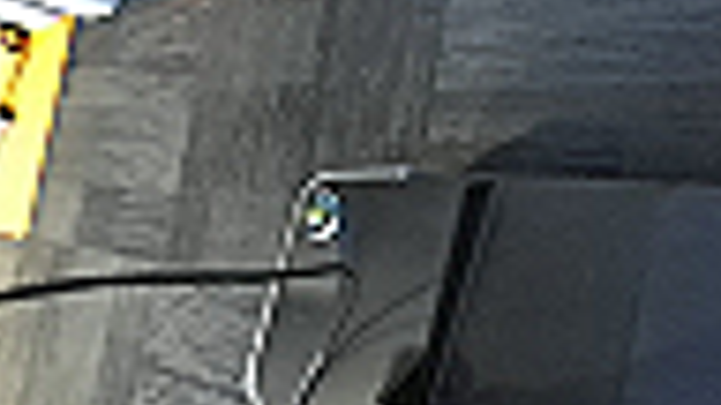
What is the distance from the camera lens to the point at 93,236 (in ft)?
4.96

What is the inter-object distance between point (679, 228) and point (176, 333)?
1009 millimetres

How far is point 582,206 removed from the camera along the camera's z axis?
2.059ft

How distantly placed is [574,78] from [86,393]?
46.59 inches

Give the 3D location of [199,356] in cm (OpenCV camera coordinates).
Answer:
(-29.8, 28.7, 123.8)

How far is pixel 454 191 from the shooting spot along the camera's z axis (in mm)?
676

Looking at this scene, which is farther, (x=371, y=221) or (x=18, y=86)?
(x=18, y=86)

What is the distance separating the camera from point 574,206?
24.94 inches

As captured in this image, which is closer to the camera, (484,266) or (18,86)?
(484,266)

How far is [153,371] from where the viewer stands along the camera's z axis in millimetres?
1312

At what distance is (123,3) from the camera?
5.307 feet

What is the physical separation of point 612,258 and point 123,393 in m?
1.10

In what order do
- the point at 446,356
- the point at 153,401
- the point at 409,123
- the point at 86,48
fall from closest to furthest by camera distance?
the point at 446,356 → the point at 409,123 → the point at 153,401 → the point at 86,48

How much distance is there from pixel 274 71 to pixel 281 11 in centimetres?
12.1

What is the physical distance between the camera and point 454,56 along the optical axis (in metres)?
1.03

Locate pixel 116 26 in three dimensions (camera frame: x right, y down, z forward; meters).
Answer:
(-0.583, -0.424, 1.616)

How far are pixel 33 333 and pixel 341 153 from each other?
3.166ft

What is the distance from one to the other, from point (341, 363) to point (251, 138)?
2.179ft

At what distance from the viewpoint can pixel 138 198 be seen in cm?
143.6

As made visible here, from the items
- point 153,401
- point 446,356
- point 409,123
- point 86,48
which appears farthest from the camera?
point 86,48

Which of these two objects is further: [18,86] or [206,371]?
[18,86]

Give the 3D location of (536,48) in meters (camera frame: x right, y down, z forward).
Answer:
(0.257, -0.224, 0.941)

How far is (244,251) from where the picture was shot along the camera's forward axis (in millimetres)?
1220
